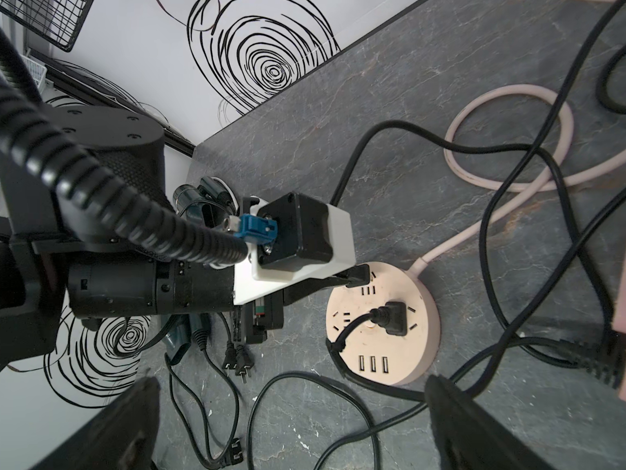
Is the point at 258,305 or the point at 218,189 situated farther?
the point at 218,189

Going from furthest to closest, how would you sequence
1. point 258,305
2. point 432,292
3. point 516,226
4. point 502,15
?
point 502,15
point 432,292
point 516,226
point 258,305

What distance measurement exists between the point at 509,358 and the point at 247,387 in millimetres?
326

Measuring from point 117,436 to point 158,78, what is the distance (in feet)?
2.526

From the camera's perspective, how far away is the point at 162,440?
50.6 centimetres

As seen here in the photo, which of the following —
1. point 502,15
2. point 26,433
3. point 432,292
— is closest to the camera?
point 432,292

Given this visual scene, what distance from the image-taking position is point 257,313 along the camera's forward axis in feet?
0.608

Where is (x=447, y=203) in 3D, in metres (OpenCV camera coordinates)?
(0.133, -0.030, 0.285)

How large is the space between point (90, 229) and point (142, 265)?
4.0cm

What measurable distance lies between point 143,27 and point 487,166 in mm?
643

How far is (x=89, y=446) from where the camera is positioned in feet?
0.196

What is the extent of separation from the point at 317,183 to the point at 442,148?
0.573 ft

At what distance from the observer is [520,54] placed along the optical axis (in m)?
0.278

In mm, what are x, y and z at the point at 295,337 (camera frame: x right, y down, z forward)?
(-25, 127, 363)

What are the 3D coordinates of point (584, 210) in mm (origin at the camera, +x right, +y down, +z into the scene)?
(201, -17, 220)

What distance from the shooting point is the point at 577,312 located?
0.681 ft

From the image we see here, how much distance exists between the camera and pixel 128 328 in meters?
0.713

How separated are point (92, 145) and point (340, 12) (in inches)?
18.33

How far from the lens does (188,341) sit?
0.482 metres

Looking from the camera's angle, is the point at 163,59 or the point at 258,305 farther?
the point at 163,59

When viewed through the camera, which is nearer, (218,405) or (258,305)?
(258,305)

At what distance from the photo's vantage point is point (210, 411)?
1.427ft

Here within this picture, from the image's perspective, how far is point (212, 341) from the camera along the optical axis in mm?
481
